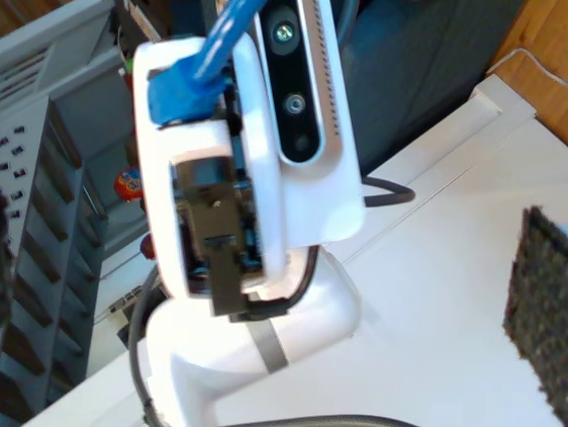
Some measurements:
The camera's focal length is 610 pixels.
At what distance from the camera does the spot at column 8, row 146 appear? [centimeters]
About 307.0 cm.
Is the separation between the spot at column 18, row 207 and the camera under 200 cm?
No.
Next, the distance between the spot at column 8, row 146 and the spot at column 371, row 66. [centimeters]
About 241.3 cm.
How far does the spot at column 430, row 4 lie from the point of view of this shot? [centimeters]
About 122.5 cm.
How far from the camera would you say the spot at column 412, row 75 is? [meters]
About 1.425 m.
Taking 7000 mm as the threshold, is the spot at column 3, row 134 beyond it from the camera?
No.
